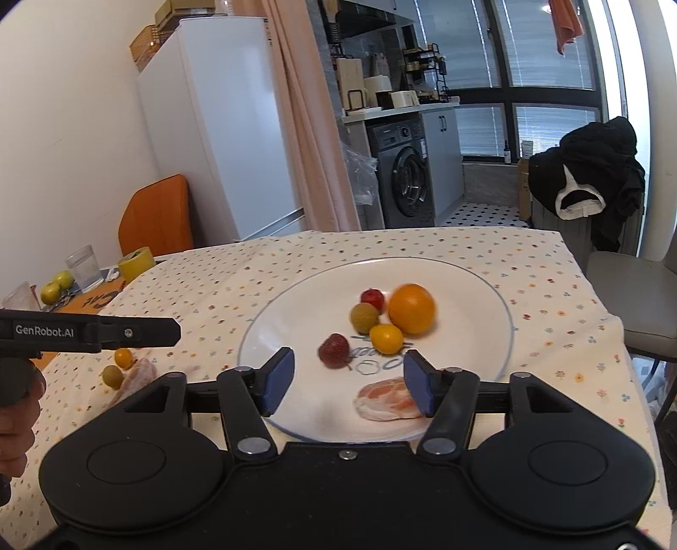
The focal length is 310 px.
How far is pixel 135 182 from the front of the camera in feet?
3.78

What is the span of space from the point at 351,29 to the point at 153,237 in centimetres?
185.2

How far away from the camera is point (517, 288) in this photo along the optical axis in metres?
0.29

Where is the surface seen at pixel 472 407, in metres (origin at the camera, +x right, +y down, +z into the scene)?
(0.032, 0.032, 0.071)

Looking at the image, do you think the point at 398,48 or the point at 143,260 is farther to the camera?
the point at 398,48

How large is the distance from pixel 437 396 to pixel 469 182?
9.136 feet

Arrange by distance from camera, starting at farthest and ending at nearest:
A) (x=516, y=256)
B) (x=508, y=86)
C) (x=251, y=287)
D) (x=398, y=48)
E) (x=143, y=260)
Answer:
(x=398, y=48)
(x=508, y=86)
(x=143, y=260)
(x=251, y=287)
(x=516, y=256)

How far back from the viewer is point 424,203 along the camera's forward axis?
2.02 meters

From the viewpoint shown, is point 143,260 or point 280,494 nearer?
point 280,494

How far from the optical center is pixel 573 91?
1.61m

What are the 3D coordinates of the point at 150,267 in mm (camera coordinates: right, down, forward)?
(-402, -24, 556)

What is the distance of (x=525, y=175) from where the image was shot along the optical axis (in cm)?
195.3

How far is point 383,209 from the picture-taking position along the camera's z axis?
1.69 m

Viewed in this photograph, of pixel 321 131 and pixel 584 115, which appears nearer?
pixel 321 131

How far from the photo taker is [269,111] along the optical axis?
1.05 m

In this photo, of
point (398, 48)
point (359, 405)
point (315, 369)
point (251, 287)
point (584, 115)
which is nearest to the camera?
point (359, 405)

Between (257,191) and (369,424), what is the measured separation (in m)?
1.05

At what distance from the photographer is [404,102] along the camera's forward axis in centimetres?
172.4

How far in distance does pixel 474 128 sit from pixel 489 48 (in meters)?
0.76

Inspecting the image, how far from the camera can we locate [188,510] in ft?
0.12

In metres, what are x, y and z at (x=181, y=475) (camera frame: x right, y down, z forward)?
(-0.030, 0.035, 0.043)

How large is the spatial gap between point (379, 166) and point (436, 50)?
1.53m
